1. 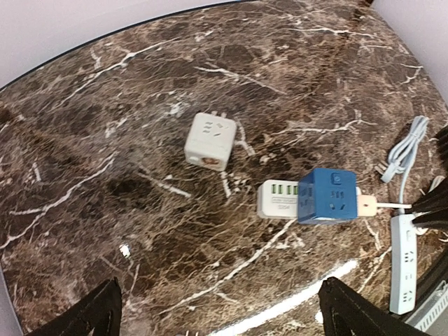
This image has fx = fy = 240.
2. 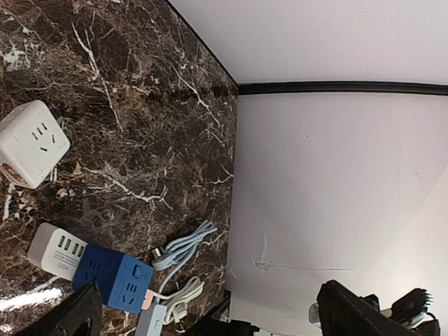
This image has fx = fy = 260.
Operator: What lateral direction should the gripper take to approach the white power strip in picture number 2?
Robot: left
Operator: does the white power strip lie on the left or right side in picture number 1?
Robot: right
